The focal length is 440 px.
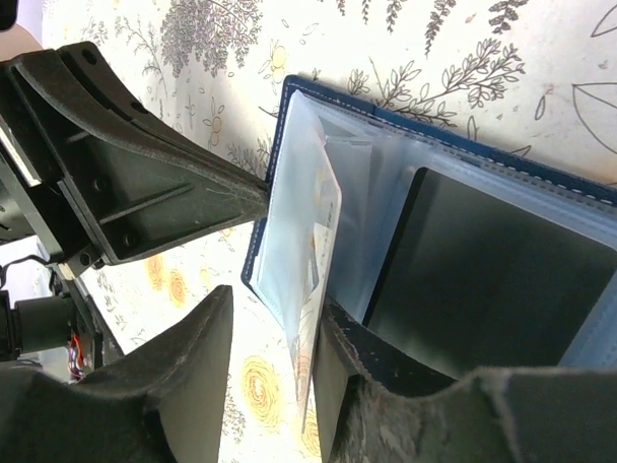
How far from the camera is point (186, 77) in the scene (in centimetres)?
26.7

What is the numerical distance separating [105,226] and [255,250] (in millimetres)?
71

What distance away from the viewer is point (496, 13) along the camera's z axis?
0.13 m

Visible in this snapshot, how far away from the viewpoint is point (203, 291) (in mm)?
266

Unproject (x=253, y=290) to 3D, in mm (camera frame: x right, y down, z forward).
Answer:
(-28, 30, 219)

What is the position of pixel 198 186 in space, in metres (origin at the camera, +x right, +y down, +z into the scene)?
(-0.050, -0.020, 0.195)

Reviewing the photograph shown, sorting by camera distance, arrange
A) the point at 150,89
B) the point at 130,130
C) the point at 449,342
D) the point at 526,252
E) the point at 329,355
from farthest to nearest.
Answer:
the point at 150,89 > the point at 130,130 > the point at 449,342 > the point at 526,252 > the point at 329,355

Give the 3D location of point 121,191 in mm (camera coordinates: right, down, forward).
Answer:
(-89, -19, 201)

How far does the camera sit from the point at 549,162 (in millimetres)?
118

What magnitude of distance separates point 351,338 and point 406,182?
0.208 feet

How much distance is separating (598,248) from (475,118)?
0.165 feet

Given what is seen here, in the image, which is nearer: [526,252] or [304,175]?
[526,252]

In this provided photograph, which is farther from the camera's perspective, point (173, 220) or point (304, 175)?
point (173, 220)

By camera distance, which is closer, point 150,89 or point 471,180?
point 471,180

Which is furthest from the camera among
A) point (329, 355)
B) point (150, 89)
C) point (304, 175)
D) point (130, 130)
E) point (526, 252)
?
point (150, 89)

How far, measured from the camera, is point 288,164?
0.18 m

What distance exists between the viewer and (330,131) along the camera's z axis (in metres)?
0.16

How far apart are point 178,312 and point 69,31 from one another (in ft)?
1.25

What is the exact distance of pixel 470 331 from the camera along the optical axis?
130 millimetres

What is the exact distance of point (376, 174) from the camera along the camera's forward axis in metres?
0.15

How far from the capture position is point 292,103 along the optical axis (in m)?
0.18

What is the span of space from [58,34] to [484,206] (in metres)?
0.58

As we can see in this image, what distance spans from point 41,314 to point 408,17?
0.49 m
